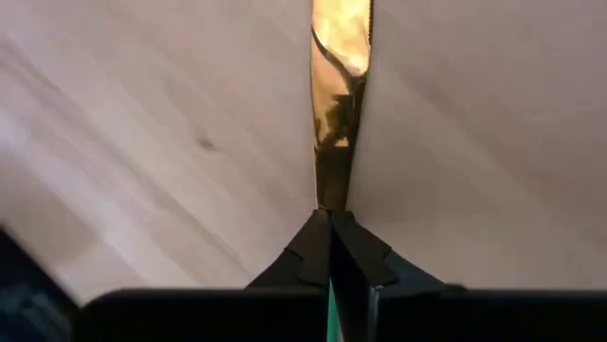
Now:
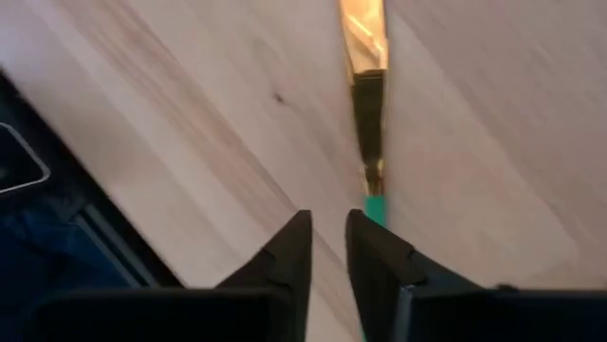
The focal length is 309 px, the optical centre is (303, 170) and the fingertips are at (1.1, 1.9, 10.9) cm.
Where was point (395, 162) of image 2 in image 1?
[363, 203]
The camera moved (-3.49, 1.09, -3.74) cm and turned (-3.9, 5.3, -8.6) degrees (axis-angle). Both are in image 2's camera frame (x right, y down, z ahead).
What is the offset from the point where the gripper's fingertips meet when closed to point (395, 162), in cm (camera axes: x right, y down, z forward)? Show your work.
Same point in image 1: (363, 203)
Lens distortion: small
Corrected for the turn = (363, 203) rotated by (3.9, -5.3, 8.6) degrees = (330, 188)
Shift in x = 330 - 395 = -65 px
Pixels from centre = 330 - 303 = 27 px
Depth = (focal length * move right - pixels from centre * move ahead) / shift = (309 * (-3.49) - 27 * (-3.74)) / (-65) = (-1078.41 - (-100.98)) / (-65) = -977.43 / (-65) = 15.0 cm
Right of the camera = (x - centre x) * depth / focal length = (395 - 303) * 15.0 / 309 = 4.5 cm
Down from the camera = (y - centre y) * depth / focal length = (162 - 170) * 15.0 / 309 = -0.4 cm
Offset = (right, down, depth) - fingertips = (4.5, -0.4, 15.0) - (1.1, 1.9, 10.9) = (3.4, -2.3, 4.1) cm
Between the fingers? no
